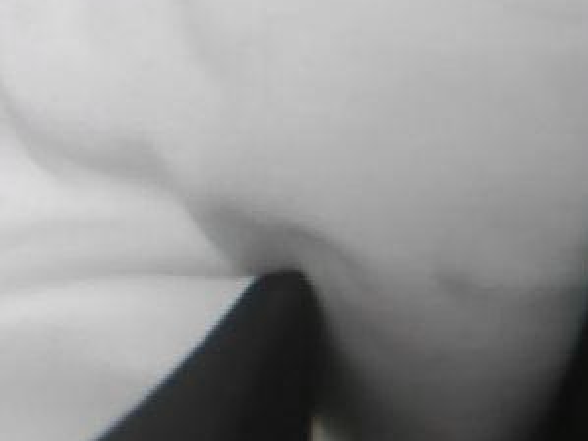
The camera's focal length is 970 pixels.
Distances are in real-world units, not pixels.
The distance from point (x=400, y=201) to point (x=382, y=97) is 1.2 cm.
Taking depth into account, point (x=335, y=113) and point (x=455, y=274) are 2.4 cm apart.
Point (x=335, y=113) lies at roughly 11.5 cm from the camera.
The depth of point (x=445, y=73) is 10.8 cm.
